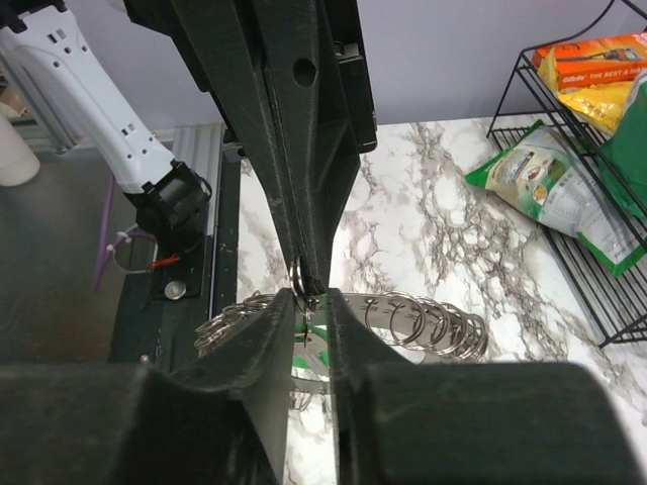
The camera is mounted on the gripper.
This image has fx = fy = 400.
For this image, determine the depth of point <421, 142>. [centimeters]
Roughly 75.3 cm.

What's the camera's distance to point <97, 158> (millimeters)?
It's roughly 736 mm from the lens.

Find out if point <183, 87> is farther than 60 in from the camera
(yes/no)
No.

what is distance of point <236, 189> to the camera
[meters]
Its depth is about 0.688 m.

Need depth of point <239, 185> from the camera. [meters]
Roughly 0.694 m from the viewpoint.

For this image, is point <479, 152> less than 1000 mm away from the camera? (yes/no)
Yes.

